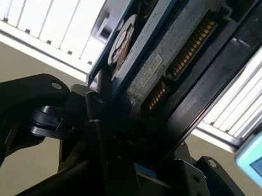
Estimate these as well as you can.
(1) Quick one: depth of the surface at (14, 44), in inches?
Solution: about 17.3 inches
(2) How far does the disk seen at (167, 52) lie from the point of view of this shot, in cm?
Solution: about 11.1 centimetres
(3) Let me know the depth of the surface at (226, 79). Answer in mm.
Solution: about 97 millimetres
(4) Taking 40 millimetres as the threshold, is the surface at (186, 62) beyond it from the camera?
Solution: yes
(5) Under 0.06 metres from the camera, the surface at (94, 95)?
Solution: no
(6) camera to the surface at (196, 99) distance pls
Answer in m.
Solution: about 0.103 metres
